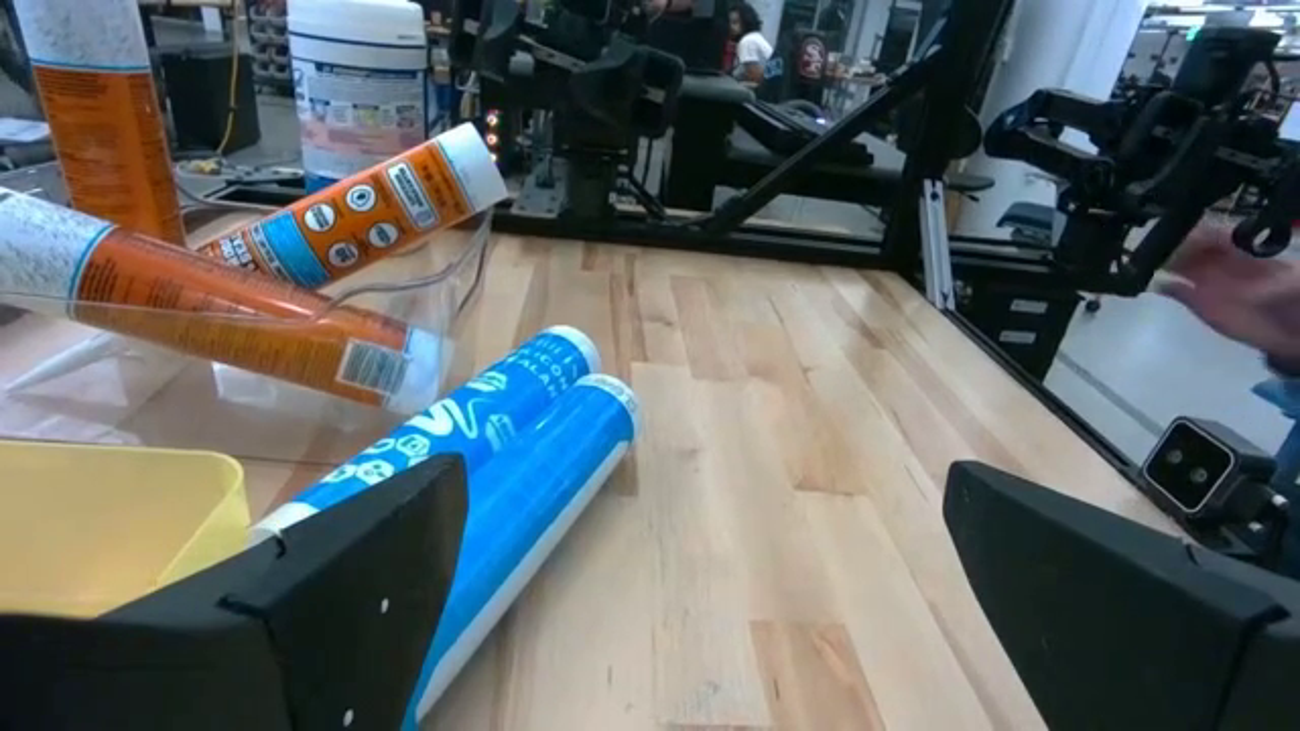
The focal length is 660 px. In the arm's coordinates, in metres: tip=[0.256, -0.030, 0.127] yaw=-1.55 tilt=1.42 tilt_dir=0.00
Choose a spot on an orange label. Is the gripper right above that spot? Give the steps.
Orange label: at (102, 102)
Spot straight below the gripper: below the image
Gap right in the image ≈ -0.292 m
Gap up in the image ≈ 0.266 m
Image right, in the arm's axes = (cos(yaw), sin(yaw)) = (cos(-1.55), sin(-1.55)) = (0.021, -1.000)
Image up, in the arm's axes = (-sin(yaw), cos(yaw)) = (1.000, 0.021)
Move = gap right × image right + gap up × image up = -0.292 × (0.021, -1.000) + 0.266 × (1.000, 0.021) = (0.260, 0.298) m
Target = tip + move = (0.256, -0.030) + (0.260, 0.298) = (0.516, 0.268) m
Distance to move = √(0.260² + 0.298²) = 0.395 m
Lined up (within 0.02 m)? 0.395 ≥ 0.02, so no
